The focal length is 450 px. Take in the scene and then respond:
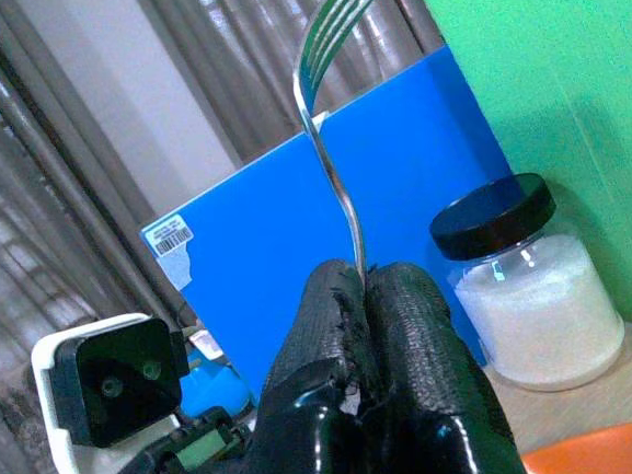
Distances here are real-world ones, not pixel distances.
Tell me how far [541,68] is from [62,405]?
1.134 feet

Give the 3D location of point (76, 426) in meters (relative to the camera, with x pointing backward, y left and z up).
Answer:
(-0.163, 0.087, -0.069)

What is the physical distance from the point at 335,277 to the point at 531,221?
0.898ft

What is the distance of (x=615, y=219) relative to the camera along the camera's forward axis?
32.7 centimetres

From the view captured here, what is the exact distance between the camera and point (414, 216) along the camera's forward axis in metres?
0.427

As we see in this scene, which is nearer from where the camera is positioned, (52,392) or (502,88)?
(52,392)

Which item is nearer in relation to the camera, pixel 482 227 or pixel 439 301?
pixel 439 301

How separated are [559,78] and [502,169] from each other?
14.3cm

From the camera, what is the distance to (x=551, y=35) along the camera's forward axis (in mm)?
290

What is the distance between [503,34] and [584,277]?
19.1cm

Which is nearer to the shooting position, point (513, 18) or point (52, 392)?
point (52, 392)

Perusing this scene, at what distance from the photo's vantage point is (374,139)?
42.4 centimetres

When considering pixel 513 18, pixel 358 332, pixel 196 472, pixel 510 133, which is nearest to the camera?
pixel 358 332

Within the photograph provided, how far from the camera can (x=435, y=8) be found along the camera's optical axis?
36.3cm

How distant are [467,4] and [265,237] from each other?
0.253m

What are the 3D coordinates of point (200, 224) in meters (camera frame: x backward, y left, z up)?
(-0.406, 0.105, 0.011)

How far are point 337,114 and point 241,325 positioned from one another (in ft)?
0.714

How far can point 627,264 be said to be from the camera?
0.340m

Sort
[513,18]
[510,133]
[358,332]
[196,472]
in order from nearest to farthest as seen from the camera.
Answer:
[358,332], [196,472], [513,18], [510,133]

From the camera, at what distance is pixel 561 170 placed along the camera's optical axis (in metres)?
0.343

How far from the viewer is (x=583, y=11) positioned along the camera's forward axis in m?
0.264

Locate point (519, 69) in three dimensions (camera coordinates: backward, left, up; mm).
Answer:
(-325, -153, 126)

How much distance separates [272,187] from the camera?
41.0 centimetres
